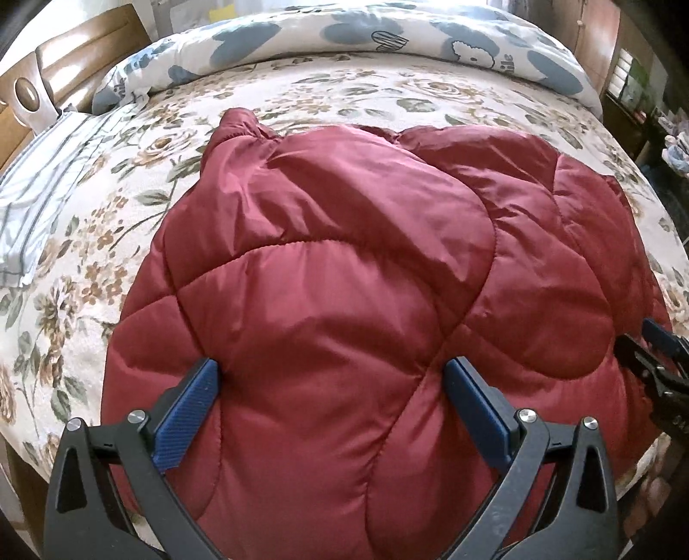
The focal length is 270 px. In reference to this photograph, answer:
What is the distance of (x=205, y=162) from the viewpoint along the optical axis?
14.8 centimetres

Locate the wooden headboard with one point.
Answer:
(65, 60)

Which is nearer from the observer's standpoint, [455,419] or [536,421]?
[536,421]

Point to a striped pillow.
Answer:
(38, 189)

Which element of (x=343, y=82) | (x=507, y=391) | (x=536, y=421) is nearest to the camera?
(x=536, y=421)

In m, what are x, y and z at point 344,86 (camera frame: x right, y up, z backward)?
(0.026, 0.381, -0.415)

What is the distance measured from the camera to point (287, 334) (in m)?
0.097

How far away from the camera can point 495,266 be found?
0.106 m

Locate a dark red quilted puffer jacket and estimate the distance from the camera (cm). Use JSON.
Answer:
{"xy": [345, 266], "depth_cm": 11.1}

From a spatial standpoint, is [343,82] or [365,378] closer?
[365,378]

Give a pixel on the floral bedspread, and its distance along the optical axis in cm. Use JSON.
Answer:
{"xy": [108, 223], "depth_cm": 29.1}

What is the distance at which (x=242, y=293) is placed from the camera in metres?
0.106

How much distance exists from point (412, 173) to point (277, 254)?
91 mm

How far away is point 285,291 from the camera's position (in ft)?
0.344

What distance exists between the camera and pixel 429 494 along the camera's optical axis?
7.5cm

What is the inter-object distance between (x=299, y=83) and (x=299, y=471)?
1.979 feet

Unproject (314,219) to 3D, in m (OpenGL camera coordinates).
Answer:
(-0.008, 0.030, -0.125)

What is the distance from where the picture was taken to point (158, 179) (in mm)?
321

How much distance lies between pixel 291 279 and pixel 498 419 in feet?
0.306

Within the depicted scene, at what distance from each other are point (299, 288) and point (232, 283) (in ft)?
0.098

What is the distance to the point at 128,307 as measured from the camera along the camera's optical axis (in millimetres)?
115
